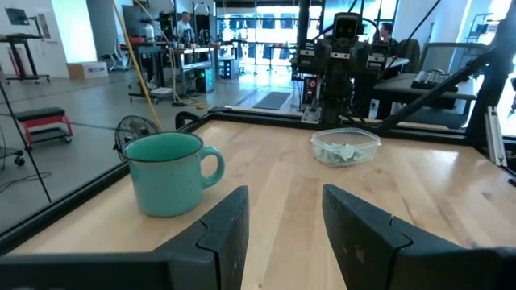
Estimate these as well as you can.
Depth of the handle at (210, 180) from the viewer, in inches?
16.8 inches

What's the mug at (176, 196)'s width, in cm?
13.7 centimeters

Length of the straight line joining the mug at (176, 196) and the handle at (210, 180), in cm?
7.4 centimeters

